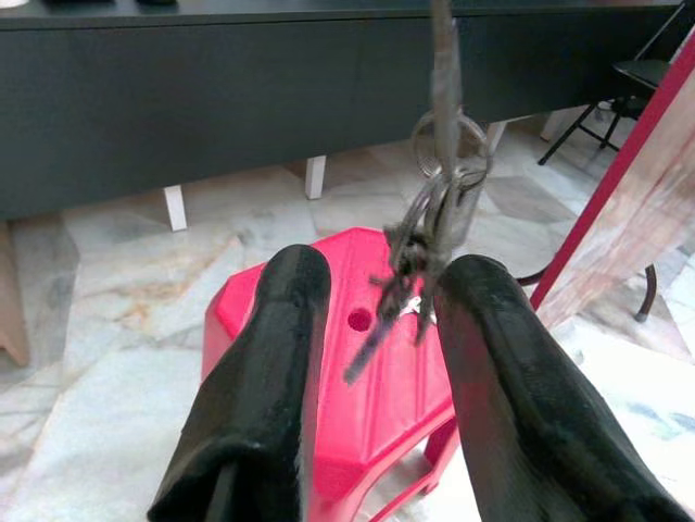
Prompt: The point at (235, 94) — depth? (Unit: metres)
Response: I'd estimate 0.897 metres.

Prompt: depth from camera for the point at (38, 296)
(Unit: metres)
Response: It's roughly 0.989 metres from the lens.

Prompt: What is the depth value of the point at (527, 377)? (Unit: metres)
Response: Its depth is about 0.064 metres.

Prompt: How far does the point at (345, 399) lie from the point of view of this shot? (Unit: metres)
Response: It's roughly 0.446 metres from the lens.

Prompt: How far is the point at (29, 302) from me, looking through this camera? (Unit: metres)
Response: Estimated at 0.972 metres.

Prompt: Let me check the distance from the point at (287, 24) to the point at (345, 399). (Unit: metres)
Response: Estimated: 0.743 metres.

